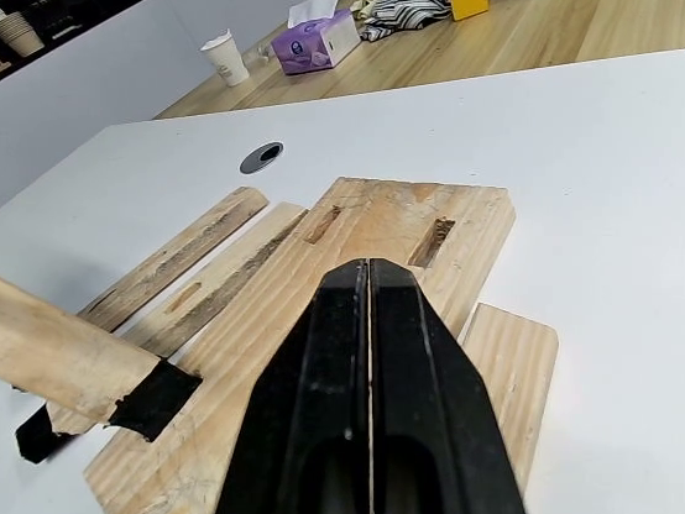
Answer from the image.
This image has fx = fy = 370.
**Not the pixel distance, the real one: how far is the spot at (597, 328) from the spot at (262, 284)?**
Best guess: 18.3cm.

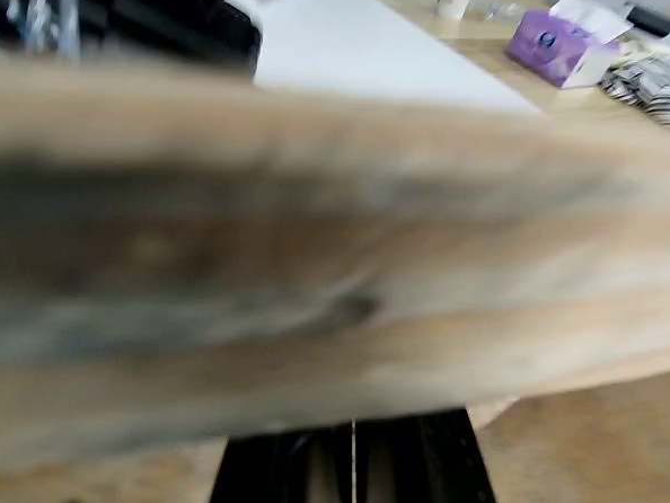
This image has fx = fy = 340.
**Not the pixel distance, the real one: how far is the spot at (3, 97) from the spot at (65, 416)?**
Best guess: 7.4cm.

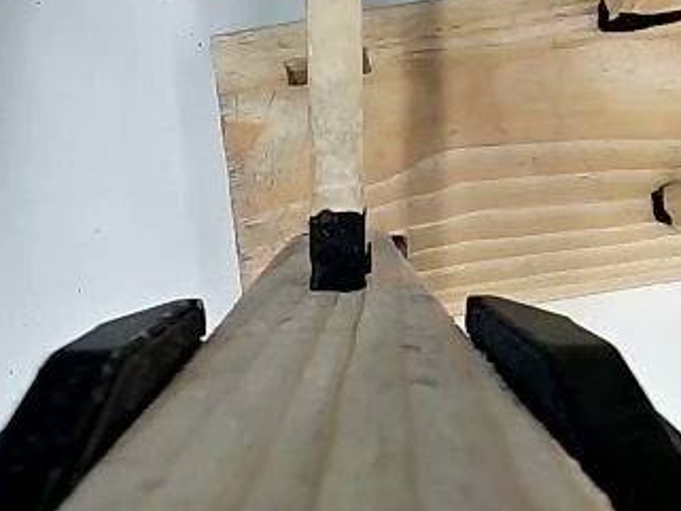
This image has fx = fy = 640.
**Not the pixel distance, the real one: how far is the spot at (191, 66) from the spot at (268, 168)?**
Best guess: 8.5cm.

